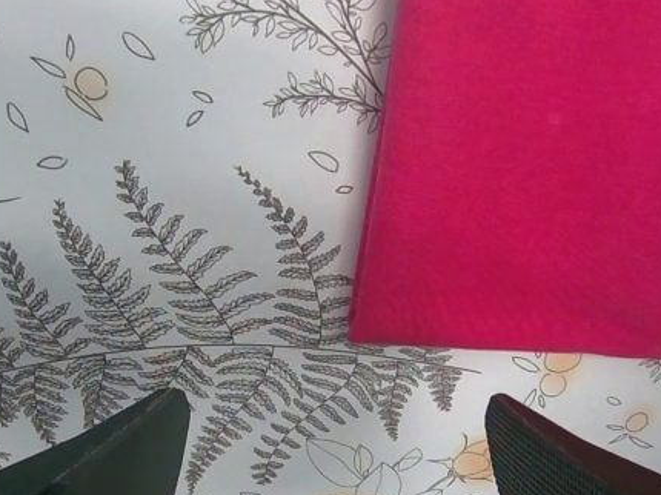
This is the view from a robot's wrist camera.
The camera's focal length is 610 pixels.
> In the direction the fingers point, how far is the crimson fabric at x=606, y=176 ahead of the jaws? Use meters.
Approx. 0.055 meters
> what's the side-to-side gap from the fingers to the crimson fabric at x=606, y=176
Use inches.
Right 2.9 inches
